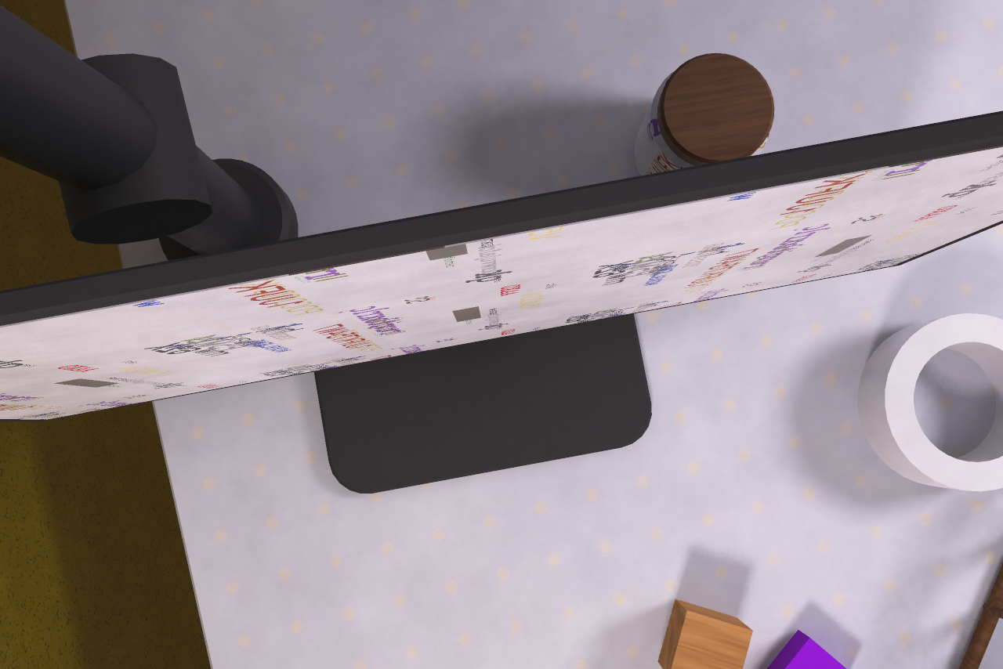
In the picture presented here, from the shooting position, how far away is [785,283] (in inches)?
22.53

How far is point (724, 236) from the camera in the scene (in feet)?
1.149

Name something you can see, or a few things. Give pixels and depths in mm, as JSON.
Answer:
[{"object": "monitor", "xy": [494, 297], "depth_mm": 401}]

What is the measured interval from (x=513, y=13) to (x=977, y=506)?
465 mm

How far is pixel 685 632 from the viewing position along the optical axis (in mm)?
611

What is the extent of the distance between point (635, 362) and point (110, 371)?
0.355 meters

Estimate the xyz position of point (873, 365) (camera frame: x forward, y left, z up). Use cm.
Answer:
(65.4, -24.8, -2.1)

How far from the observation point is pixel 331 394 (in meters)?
0.658

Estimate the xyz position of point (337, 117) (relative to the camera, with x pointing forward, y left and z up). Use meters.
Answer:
(0.686, 0.115, 0.152)

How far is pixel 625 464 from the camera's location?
2.176 ft

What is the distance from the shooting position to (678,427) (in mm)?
666

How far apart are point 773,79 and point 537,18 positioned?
17.1cm

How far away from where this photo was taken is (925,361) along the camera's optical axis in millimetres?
621

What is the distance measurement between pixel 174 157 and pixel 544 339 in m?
0.285

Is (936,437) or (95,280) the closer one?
(95,280)

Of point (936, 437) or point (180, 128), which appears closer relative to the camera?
point (180, 128)

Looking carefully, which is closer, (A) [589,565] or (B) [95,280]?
(B) [95,280]

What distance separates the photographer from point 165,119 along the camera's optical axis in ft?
1.523
